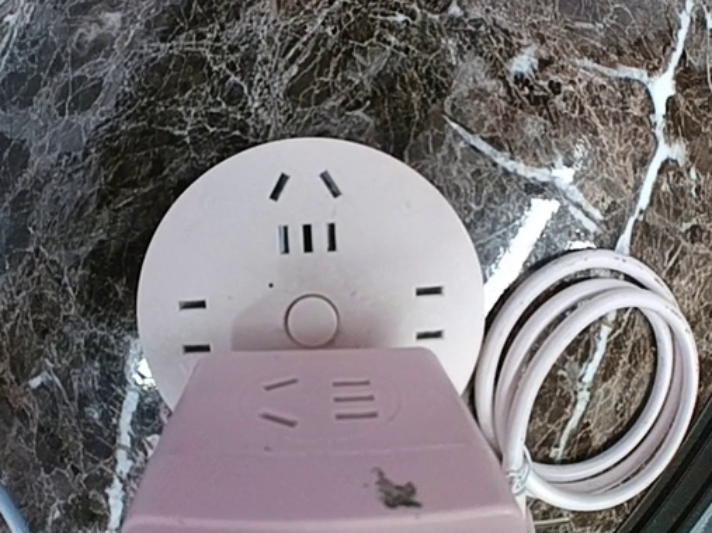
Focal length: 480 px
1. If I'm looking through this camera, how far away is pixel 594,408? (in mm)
The camera is 177 millimeters from pixel 594,408.
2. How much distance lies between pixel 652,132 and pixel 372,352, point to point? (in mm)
About 150 millimeters, straight-line.
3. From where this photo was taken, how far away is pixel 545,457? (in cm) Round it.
Maybe 18 centimeters.
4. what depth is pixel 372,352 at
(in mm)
Its depth is about 111 millimeters.
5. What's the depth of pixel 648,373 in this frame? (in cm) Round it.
18 centimeters, roughly.
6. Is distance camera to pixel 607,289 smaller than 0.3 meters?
Yes
